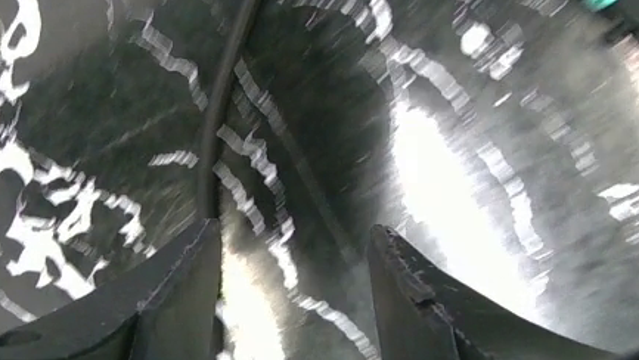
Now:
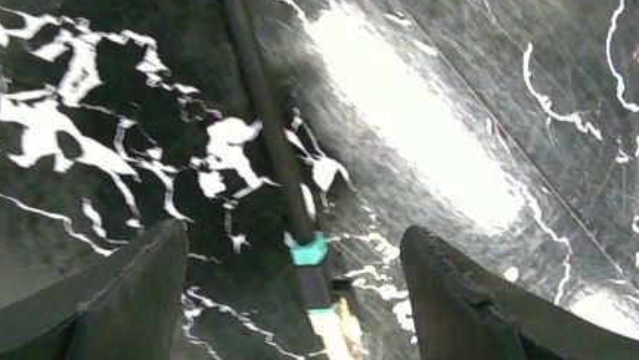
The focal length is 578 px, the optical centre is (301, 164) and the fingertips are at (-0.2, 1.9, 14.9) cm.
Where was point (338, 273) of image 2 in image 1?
out of view
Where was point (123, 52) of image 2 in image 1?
[112, 215]
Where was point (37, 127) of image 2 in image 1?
[32, 249]
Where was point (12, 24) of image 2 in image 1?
[41, 166]
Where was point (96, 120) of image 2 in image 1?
[76, 257]
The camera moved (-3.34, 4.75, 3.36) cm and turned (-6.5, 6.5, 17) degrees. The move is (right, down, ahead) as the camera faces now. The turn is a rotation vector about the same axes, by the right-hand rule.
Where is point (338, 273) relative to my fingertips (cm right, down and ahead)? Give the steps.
Same point in image 1: out of view, so can't triangulate
Depth by eye ~ 18.4 cm
Right of the camera = (x - centre x) * depth / focal length = (338 - 301) * 18.4 / 578 = 1.2 cm
Down from the camera = (y - centre y) * depth / focal length = (273 - 164) * 18.4 / 578 = 3.5 cm
From the fingertips = (right, down, depth) - fingertips = (1.2, 3.5, 18.4) - (-0.2, 1.9, 14.9) = (1.4, 1.6, 3.5) cm
Between the fingers? no
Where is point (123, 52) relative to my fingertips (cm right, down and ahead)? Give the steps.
Same point in image 1: (112, 215)
Lens distortion: small
Without the rotation = (112, 215) rotated by (6.5, -6.5, -17) degrees = (54, 216)
Disparity in y = 216 - 52 = 164 px
Pixels from centre = 216 - 164 = 52 px
Depth = (focal length * move down - pixels from centre * move ahead) / disparity = (578 * 4.75 - 52 * 3.36) / 164 = (2745.5 - 174.72) / 164 = 2570.78 / 164 = 15.7 cm
Right of the camera = (x - centre x) * depth / focal length = (123 - 301) * 15.7 / 578 = -4.8 cm
Down from the camera = (y - centre y) * depth / focal length = (52 - 164) * 15.7 / 578 = -3.0 cm
From the fingertips = (right, down, depth) - fingertips = (-4.8, -3.0, 15.7) - (-0.2, 1.9, 14.9) = (-4.6, -4.9, 0.8) cm
Between the fingers? no
